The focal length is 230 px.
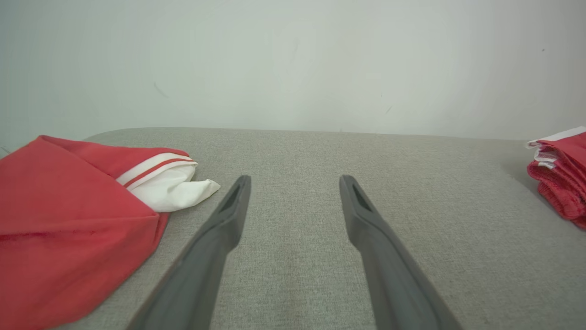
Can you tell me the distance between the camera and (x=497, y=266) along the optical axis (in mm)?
195

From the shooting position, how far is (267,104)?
536 mm

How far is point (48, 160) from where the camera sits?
158 mm

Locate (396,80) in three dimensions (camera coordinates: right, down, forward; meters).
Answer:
(0.255, -0.187, 0.535)

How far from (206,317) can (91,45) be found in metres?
0.600

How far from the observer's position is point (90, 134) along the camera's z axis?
0.534 m

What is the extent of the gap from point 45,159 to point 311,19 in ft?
1.530

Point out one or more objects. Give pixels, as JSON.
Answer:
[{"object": "folded garment", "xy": [561, 179]}]

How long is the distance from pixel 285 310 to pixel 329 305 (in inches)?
1.27

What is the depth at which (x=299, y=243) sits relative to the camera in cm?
19.8

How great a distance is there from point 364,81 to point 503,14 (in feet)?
1.134

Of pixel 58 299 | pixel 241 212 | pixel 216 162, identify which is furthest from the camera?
pixel 216 162

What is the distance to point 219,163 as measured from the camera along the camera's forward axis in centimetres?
29.0

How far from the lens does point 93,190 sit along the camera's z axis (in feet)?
0.537

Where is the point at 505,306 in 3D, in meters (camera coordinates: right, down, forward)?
(0.173, 0.120, 0.168)

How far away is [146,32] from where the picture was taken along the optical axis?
1.427ft

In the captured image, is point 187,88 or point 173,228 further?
point 187,88

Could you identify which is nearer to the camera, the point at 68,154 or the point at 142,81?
the point at 68,154
